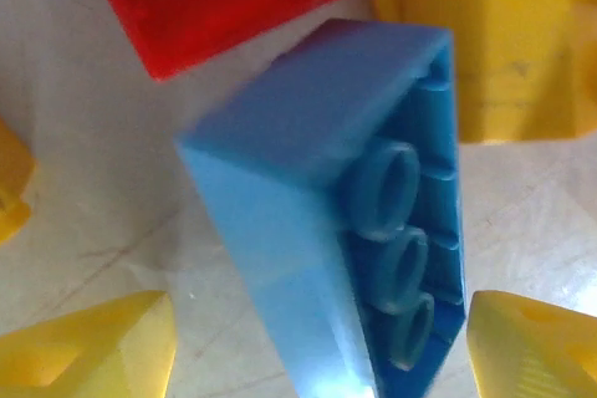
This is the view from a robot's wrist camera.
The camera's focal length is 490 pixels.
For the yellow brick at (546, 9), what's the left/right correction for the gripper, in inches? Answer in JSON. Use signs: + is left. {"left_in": -1.2}
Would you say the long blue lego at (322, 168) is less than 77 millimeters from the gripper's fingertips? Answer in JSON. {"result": true}
